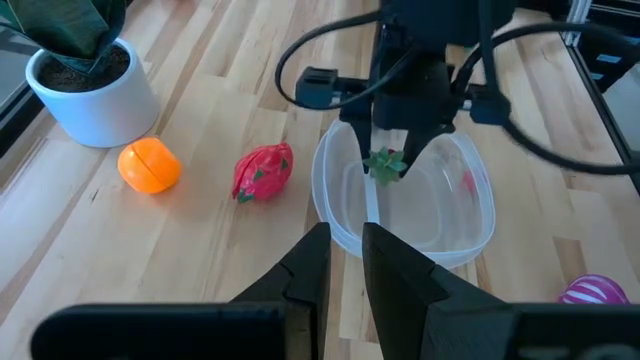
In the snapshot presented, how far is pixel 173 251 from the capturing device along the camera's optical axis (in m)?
0.30

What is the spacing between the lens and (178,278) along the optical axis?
28.5cm

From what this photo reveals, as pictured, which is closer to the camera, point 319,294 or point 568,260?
point 319,294

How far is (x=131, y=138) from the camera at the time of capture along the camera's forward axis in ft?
1.15

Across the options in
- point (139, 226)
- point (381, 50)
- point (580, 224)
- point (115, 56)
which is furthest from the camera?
point (580, 224)

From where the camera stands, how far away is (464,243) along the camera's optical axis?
0.33 m

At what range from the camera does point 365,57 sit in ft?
1.57

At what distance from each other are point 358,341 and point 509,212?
22.1cm

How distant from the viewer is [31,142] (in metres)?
0.34

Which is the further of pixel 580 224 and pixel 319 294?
pixel 580 224

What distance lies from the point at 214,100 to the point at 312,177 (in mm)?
165

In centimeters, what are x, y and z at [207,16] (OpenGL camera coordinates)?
(-17.6, 25.7, -49.2)

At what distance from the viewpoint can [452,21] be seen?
0.656ft

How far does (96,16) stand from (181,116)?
140 millimetres

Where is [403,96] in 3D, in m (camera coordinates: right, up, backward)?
(0.061, 0.066, -0.243)

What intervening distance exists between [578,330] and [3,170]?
17.55 inches

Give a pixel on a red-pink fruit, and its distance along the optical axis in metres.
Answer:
(262, 173), 0.301 metres

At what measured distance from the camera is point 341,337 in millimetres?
274
